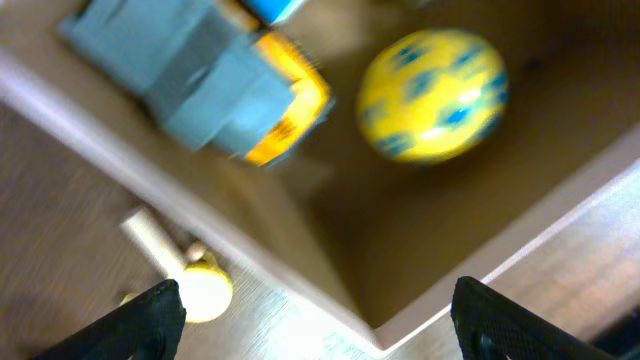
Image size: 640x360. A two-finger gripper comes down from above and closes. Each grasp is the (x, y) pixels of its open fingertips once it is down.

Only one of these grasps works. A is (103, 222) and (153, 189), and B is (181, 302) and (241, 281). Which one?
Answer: B

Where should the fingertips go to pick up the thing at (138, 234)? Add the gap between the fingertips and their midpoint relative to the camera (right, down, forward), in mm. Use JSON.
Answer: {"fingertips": [[137, 270], [237, 243]], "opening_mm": 77, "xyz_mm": [-96, 55, 233]}

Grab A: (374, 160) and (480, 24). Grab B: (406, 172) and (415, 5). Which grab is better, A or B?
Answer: A

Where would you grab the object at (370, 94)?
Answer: [[354, 143], [496, 49]]

